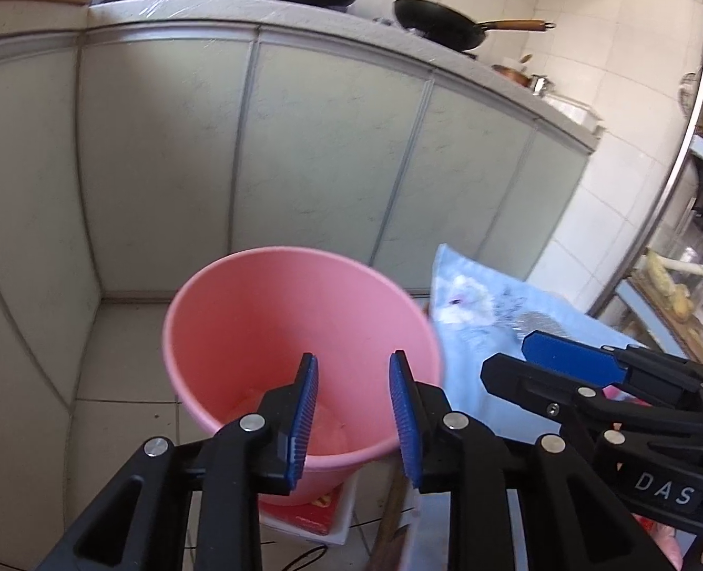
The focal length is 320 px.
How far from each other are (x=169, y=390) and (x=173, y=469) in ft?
2.306

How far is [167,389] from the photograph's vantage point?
0.628m

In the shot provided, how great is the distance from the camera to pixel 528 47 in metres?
1.054

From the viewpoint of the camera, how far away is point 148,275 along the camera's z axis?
0.731 meters

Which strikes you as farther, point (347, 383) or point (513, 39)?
point (513, 39)

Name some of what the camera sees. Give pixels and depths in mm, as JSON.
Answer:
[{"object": "pink bin", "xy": [274, 324], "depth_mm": 364}]

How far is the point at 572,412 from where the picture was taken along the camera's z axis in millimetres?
88

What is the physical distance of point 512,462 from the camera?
66 mm

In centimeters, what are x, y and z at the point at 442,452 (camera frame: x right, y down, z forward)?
(2.4, 4.4, 7.5)

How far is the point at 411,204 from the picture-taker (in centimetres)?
84.6

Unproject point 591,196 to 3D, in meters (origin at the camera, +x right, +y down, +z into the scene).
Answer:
(0.900, -0.331, 0.937)

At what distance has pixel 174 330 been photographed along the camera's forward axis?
21.4cm

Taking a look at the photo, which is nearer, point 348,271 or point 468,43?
point 348,271

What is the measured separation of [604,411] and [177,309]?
10.49 inches

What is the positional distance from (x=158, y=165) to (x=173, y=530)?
710 mm

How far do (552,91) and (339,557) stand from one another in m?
1.662

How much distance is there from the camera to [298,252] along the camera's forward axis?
330mm

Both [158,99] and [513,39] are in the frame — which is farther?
[513,39]
